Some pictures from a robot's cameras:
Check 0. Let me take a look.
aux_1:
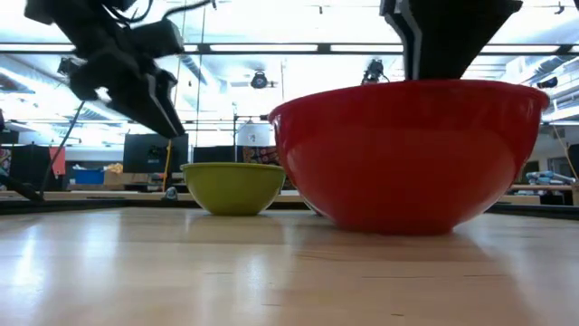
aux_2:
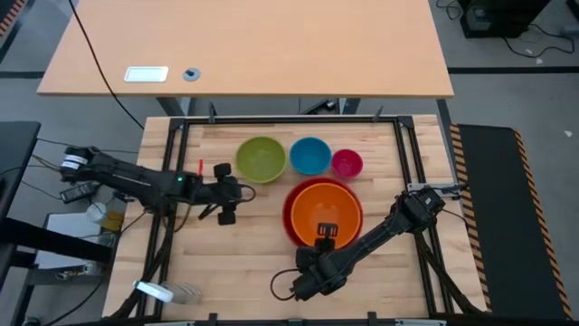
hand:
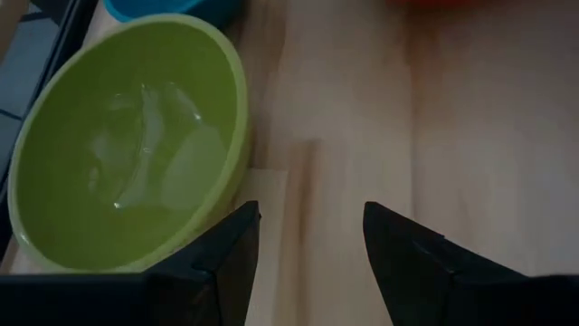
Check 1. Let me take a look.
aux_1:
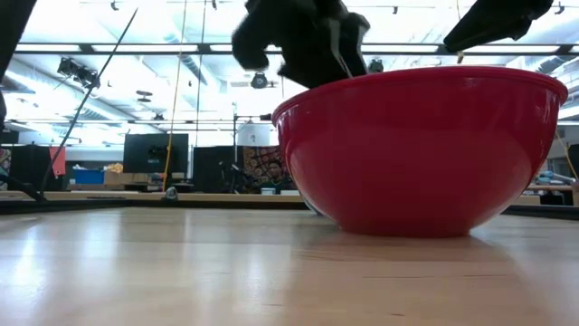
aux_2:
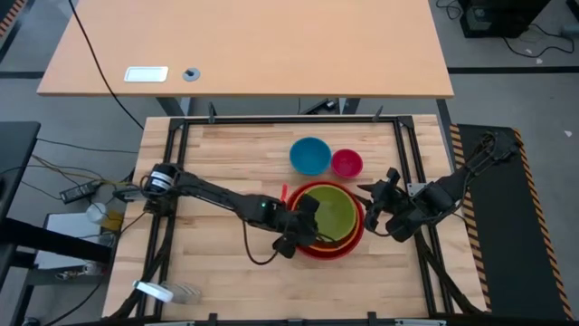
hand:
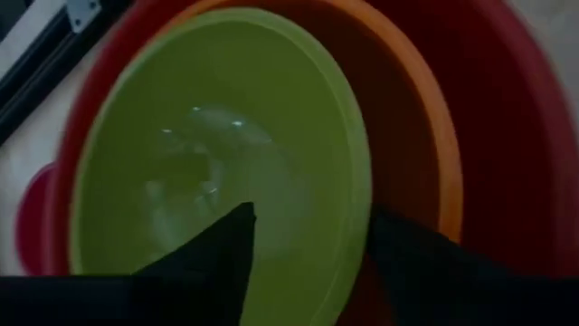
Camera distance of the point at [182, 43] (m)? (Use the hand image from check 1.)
0.159 m
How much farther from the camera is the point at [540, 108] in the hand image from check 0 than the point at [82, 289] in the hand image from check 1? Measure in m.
0.163 m
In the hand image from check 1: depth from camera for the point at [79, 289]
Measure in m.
0.034 m
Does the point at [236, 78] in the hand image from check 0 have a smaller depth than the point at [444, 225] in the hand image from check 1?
no
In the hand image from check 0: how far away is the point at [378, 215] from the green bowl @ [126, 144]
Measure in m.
0.235 m
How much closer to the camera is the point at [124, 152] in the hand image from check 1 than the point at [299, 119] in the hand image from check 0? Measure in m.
0.061 m
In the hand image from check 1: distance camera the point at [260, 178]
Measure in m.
0.189 m
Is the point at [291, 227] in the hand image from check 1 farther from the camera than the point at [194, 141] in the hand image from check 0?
no
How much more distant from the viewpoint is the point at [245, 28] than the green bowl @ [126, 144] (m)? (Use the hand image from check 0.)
0.042 m
